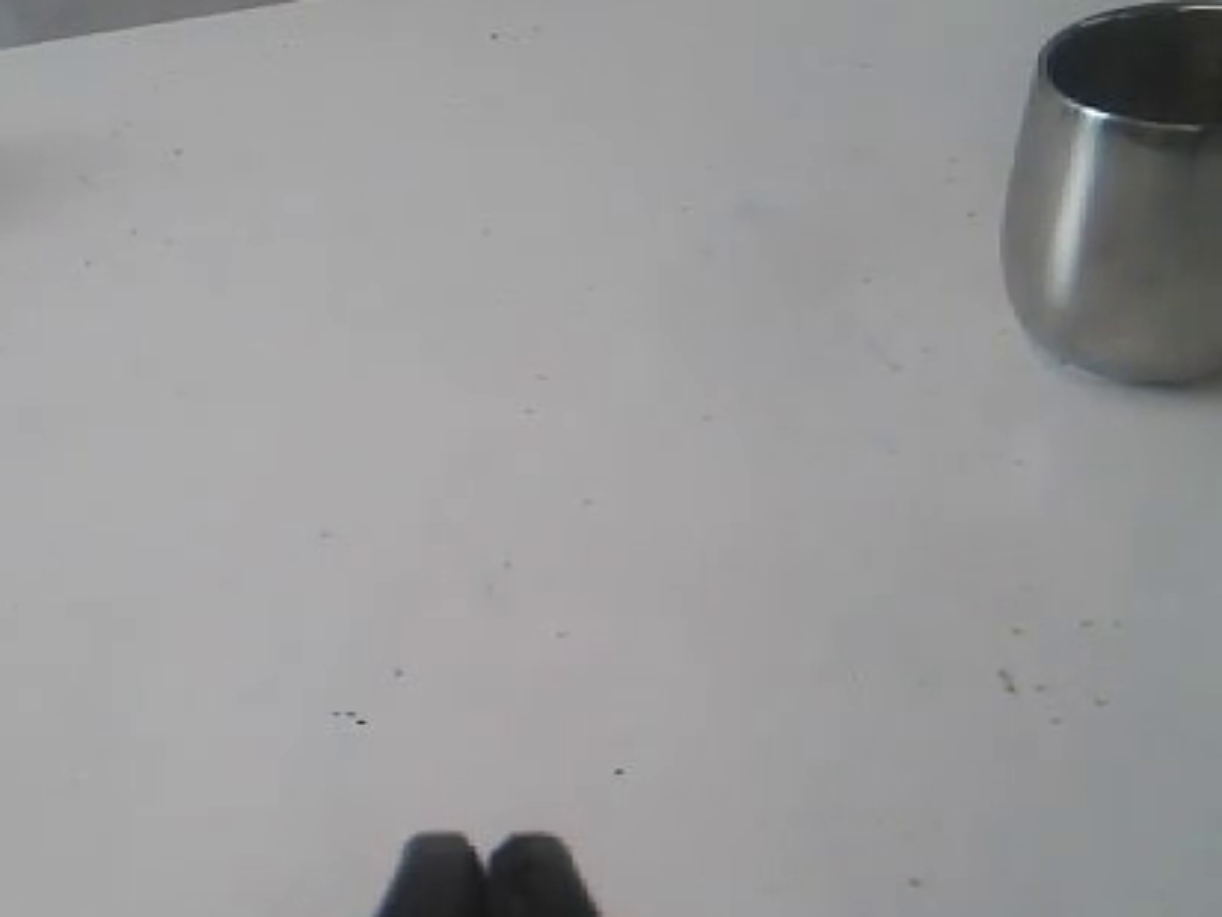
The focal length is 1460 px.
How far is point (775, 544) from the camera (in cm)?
34.6
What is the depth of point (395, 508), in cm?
37.7
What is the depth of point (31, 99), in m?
0.647
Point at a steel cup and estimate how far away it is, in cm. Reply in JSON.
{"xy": [1173, 185], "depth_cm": 33.3}
